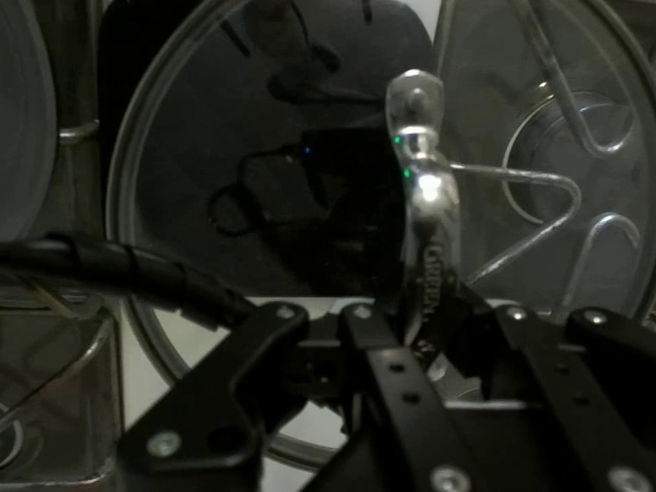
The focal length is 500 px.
Query: what is distance between the arched metal handle @ 430,204 and the surface at 74,458
Spell it out.
Result: Thirty-four centimetres
Query: what is distance between the surface at 570,279 and the surface at 413,337
Spell it out.
Result: Twenty-two centimetres
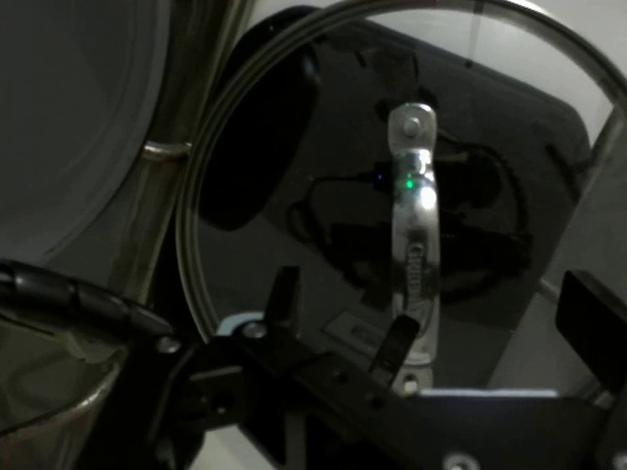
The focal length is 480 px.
Query: what is distance between the surface at 488,222 and the surface at 132,148
Spell it out.
Result: Sixteen centimetres
Query: what is distance between the surface at 190,274 and the surface at 23,400
Spell it out.
Result: Fourteen centimetres
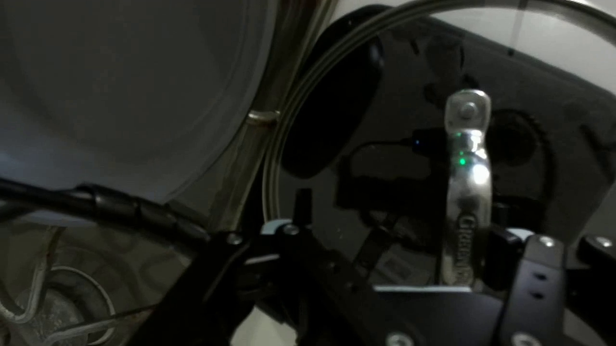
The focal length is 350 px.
Query: what is distance between the surface at 512,51 and the black potholder @ 553,91
Spell it out.
Result: Three centimetres
Query: what is distance between the surface at 549,136 and the surface at 551,49
Spell it out.
Result: Four centimetres
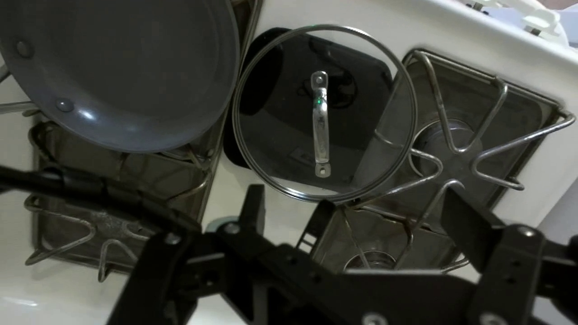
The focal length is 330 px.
Query: what is distance between the black potholder @ 230,151 and the surface at 462,20
Spell it out.
Result: Thirty centimetres
Query: what is distance between the surface at 224,134 and the surface at 218,75
Spell it out.
Result: Nine centimetres
